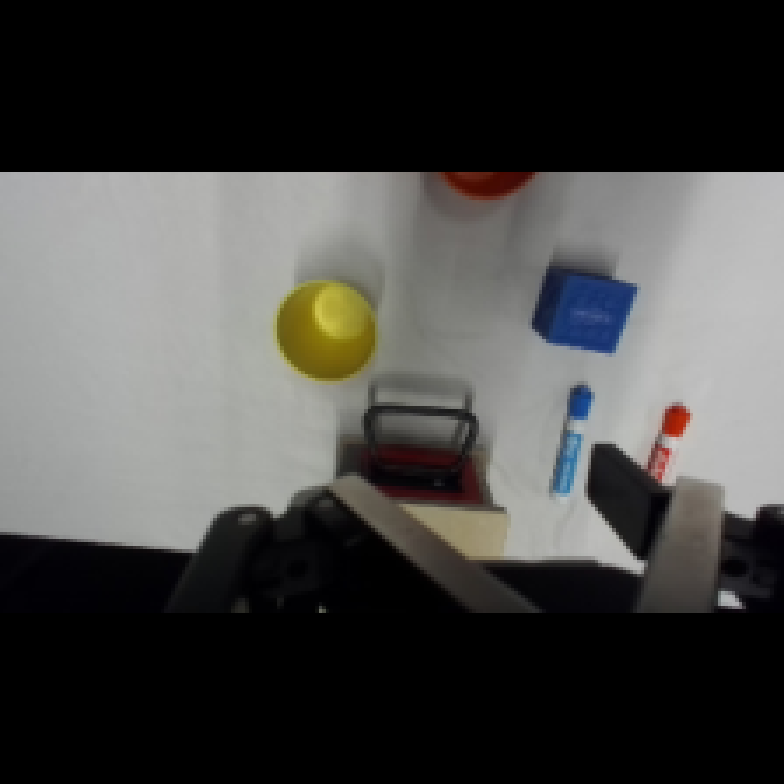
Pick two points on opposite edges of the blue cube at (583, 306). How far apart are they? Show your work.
True size ≈ 5.7 cm
Edge pixels: (570, 346), (594, 273)
Size in pixels = √((594 − 570)² + (346 − 273)²) = 77 px
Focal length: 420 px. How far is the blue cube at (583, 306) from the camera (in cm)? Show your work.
Distance = focal length × true size / size in pixels = 420 × 5.7 / 77 = 31.1 cm
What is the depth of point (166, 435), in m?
0.451
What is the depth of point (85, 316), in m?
0.407
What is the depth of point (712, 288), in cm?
36.6
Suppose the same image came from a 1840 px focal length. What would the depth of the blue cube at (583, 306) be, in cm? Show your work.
Distance = focal length × true size / size in pixels = 1840 × 5.7 / 77 = 136.2 cm
